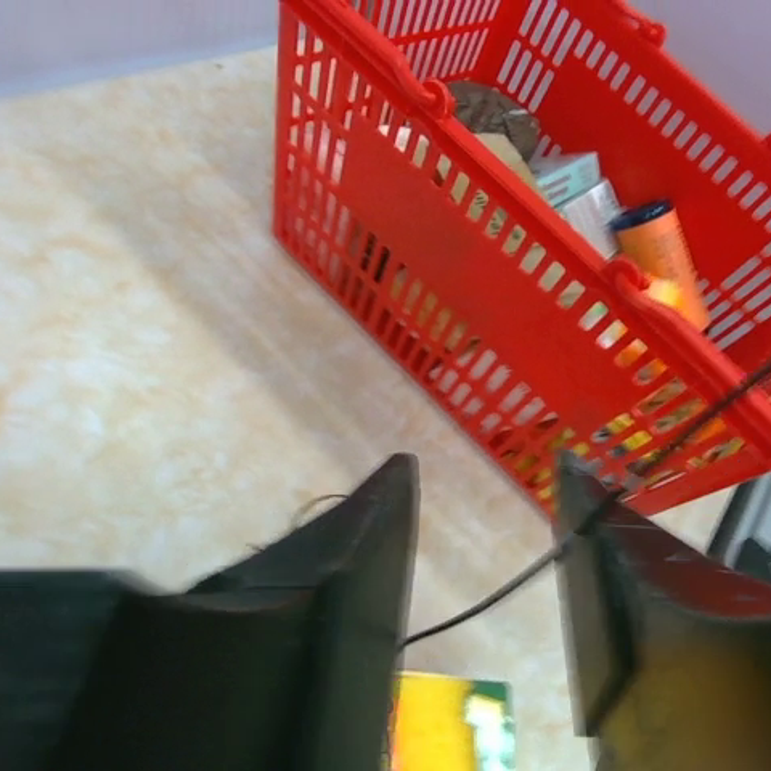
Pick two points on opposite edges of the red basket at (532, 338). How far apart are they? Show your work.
Actual size: about 35.2 cm
Edge pixels: (416, 379), (703, 88)
Size in the image = sqrt((703 - 416)^2 + (379 - 88)^2) = 409 px
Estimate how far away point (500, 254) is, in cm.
38.4
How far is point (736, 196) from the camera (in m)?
0.560
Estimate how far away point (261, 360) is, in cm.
49.1
